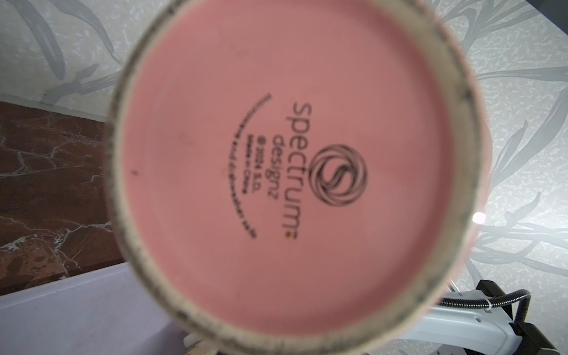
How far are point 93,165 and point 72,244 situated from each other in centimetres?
14.0

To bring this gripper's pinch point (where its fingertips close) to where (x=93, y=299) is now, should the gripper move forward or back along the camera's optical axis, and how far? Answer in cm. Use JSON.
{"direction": "forward", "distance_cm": 17.0}

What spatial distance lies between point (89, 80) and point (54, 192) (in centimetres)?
21.4

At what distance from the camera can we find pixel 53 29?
0.998 ft

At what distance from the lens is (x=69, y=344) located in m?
0.229

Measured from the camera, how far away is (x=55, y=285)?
0.242 m

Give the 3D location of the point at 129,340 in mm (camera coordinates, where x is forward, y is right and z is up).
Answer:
(269, -209, -207)

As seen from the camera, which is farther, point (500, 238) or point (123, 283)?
point (500, 238)

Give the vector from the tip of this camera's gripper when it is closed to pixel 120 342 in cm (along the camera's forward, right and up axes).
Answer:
(16.7, -21.3, -15.3)

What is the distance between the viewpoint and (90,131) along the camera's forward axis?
0.385 meters

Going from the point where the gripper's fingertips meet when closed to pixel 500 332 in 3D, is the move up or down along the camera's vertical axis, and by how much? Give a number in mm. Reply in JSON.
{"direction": "down", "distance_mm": 130}

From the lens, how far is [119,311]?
0.909 feet

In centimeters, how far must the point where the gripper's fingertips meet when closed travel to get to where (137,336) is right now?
31.5

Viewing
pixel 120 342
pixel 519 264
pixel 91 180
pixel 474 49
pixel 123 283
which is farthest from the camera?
pixel 474 49

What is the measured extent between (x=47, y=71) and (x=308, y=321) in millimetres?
534

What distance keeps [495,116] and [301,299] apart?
0.818 meters

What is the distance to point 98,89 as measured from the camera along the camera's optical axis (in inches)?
15.80

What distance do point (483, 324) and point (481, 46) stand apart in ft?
2.349

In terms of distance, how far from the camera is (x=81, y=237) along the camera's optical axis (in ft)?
0.952

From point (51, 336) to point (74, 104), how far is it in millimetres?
380

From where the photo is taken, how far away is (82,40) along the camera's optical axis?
0.333 m

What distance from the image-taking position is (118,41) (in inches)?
14.17

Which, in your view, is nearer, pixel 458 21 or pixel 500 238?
pixel 500 238

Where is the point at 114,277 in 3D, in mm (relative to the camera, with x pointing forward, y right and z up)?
(293, -247, -139)

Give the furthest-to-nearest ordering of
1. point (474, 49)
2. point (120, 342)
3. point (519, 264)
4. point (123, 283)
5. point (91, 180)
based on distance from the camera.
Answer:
point (474, 49) > point (519, 264) > point (91, 180) > point (123, 283) > point (120, 342)

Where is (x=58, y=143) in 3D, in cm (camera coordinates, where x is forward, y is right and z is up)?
(33.3, -37.7, 5.3)

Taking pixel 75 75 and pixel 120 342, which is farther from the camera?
pixel 75 75
